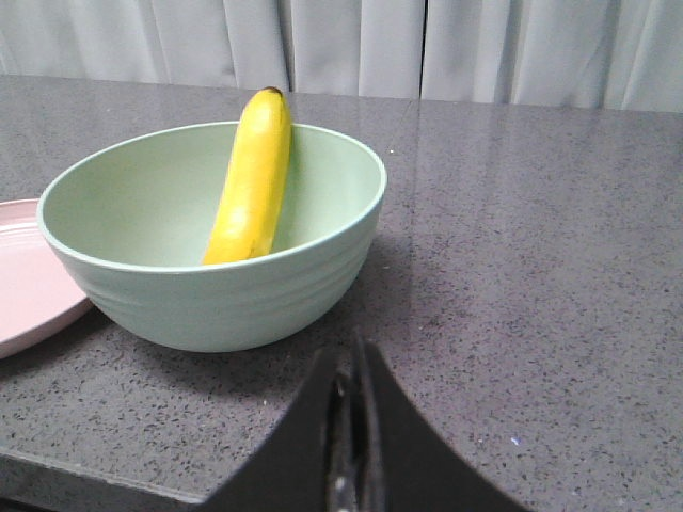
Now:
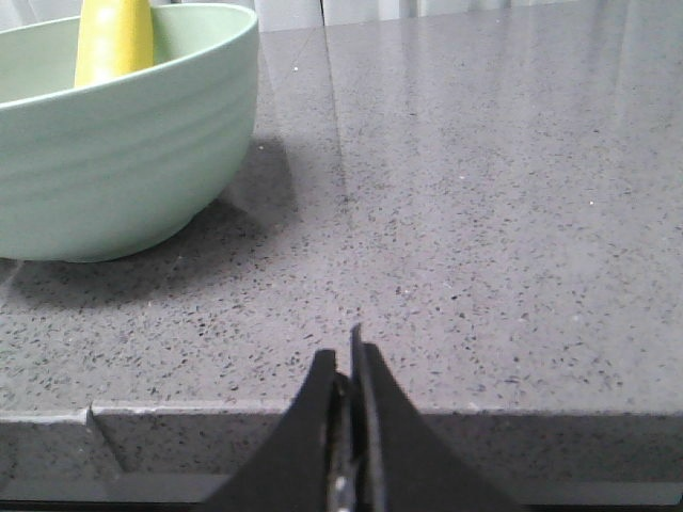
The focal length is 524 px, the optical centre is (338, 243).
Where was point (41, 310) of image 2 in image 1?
[178, 389]
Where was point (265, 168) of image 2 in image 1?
[360, 269]
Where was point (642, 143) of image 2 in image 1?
out of view
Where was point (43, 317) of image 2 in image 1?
[180, 396]
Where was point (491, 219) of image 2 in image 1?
[559, 375]
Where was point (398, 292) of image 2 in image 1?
[471, 439]
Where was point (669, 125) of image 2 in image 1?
out of view
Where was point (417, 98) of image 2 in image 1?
[502, 213]
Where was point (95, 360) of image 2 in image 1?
[222, 450]
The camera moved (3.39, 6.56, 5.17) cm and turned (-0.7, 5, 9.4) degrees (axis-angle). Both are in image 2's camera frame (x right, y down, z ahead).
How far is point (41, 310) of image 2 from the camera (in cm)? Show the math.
Match in image 1: (178, 389)
Lens distortion: small
Corrected for the turn = (178, 389) rotated by (0.7, -5, -9.4) degrees = (154, 415)
Shift in x = 154 - 41 = 113 px
Pixels from centre = 154 - 338 = -184 px
Depth = (focal length * move right - pixels from centre * move ahead) / shift = (524 * 3.39 - (-184) * 5.17) / 113 = (1776.36 - (-951.28)) / 113 = 2727.64 / 113 = 24.1 cm
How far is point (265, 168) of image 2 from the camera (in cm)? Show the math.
Match in image 1: (360, 269)
Lens distortion: small
Corrected for the turn = (360, 269) rotated by (0.7, -5, -9.4) degrees = (318, 262)
Shift in y = 262 - 168 = 94 px
Pixels from centre = 262 - 243 = 19 px
Depth = (focal length * move down - pixels from centre * move ahead) / shift = (524 * 6.56 - 19 * 5.17) / 94 = (3437.44 - 98.23) / 94 = 3339.21 / 94 = 35.5 cm
